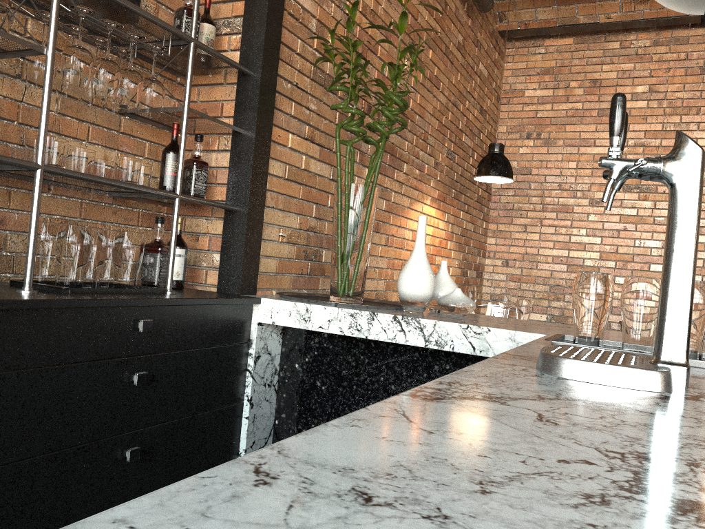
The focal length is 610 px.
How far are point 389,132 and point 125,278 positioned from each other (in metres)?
1.29

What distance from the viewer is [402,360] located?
95.2 inches

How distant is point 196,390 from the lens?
222cm

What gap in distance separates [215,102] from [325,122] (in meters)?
0.61

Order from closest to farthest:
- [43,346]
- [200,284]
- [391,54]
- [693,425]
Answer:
1. [693,425]
2. [43,346]
3. [200,284]
4. [391,54]

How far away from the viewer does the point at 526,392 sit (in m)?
0.90

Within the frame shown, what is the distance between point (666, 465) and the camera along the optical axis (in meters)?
0.58

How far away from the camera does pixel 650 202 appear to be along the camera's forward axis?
18.5ft

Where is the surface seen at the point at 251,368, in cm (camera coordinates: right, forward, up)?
(-41, 249, -42)

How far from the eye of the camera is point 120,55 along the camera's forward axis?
2.23 m

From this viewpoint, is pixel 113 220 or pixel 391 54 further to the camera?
pixel 391 54

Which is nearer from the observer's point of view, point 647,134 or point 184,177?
point 184,177

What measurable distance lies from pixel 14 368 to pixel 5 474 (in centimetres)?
28

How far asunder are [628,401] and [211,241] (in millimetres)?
2031

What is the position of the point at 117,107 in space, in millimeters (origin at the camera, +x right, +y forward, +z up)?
(-847, 2199, 567)

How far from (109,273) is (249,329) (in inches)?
23.5

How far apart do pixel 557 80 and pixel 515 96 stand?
0.42 m

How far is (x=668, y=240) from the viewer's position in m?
1.13

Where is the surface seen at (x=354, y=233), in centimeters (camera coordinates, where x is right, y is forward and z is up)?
(1, 264, 13)

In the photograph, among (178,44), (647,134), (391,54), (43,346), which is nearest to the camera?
(43,346)

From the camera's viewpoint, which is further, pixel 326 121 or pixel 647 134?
pixel 647 134

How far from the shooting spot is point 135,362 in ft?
6.37

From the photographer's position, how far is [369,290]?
3.74m
